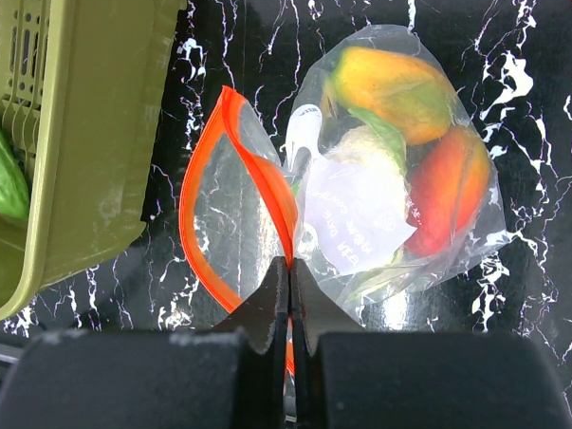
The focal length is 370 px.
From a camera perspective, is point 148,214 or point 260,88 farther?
point 148,214

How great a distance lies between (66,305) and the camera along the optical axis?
0.507 meters

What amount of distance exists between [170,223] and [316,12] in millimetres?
274

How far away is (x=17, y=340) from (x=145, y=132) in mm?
404

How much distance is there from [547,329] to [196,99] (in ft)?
1.360

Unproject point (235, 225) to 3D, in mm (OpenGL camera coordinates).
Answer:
(-55, -12, -412)

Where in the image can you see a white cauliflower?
[361,152]

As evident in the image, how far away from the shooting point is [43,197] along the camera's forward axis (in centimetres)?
27.4

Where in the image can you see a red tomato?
(452, 190)

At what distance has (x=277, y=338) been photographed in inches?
2.98

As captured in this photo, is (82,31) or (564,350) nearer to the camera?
(82,31)

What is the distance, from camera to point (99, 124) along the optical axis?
0.311 meters

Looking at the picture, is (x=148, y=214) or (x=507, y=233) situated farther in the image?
(x=148, y=214)

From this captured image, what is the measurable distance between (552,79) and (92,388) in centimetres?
38.4

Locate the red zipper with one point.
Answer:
[196,174]

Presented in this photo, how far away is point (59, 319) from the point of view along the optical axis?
51.6 cm

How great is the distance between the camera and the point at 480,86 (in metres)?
0.320

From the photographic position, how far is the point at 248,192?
1.317ft

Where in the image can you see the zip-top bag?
(385, 176)

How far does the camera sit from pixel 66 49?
0.254m

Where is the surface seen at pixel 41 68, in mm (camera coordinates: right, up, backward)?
(-283, 168, -432)
